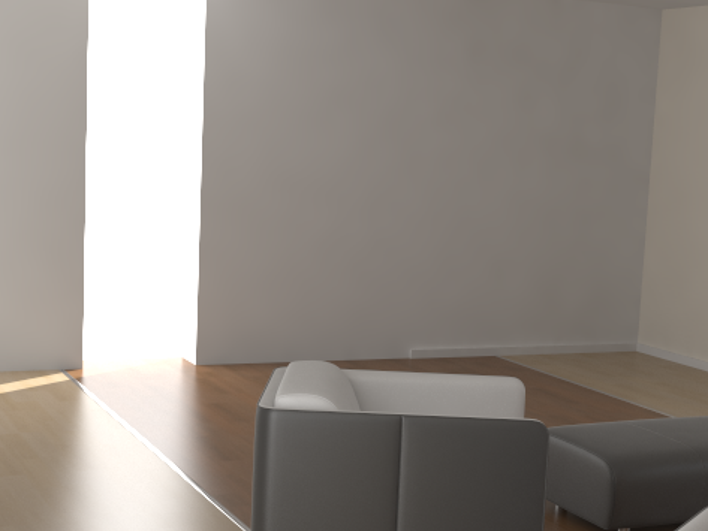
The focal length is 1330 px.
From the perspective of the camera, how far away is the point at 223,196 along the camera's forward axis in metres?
8.41

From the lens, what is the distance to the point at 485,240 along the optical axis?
30.2ft

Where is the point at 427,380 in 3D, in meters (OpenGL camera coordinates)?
(0.27, -0.42, -4.77)

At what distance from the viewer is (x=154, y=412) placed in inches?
277

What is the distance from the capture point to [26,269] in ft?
26.2

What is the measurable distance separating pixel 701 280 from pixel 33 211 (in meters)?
4.47

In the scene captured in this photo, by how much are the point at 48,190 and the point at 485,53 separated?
3.05m

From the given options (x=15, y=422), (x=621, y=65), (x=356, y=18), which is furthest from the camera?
(x=621, y=65)

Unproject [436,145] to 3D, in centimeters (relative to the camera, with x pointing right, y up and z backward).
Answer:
(56, 80, -896)

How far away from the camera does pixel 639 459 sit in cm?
502

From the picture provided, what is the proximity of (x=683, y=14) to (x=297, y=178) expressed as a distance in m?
3.06

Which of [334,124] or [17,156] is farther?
[334,124]

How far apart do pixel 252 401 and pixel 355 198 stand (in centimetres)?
191

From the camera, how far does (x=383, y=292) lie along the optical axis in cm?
893

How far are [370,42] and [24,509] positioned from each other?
14.6ft

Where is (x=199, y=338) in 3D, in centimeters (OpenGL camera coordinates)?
(-96, -46, -845)

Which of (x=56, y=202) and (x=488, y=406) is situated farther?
(x=56, y=202)

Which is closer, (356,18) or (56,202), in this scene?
(56,202)

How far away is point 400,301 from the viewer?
8.98 m

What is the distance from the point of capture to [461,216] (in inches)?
358

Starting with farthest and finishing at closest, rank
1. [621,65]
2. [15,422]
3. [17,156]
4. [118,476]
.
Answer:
[621,65], [17,156], [15,422], [118,476]

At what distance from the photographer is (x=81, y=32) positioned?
7959 mm

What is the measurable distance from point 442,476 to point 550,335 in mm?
5532
